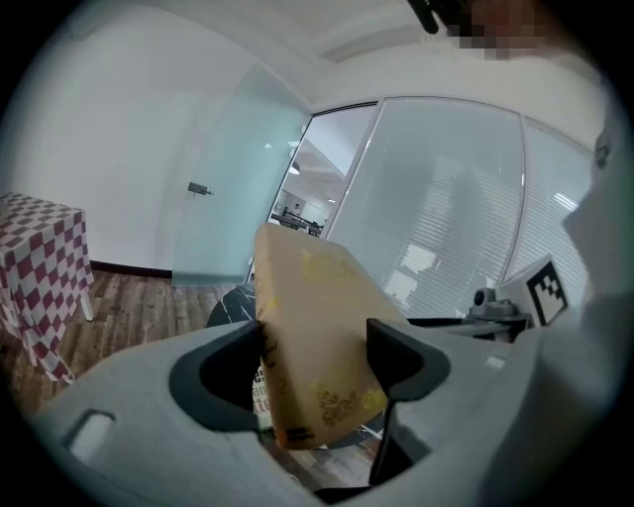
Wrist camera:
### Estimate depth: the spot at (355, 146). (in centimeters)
184.0 cm

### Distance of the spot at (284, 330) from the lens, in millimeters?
80 mm

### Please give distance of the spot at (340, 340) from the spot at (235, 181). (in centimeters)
159.4 cm

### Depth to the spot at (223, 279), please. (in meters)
1.585 m

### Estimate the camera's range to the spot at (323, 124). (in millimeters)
1557 mm

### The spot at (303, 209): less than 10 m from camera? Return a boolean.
True

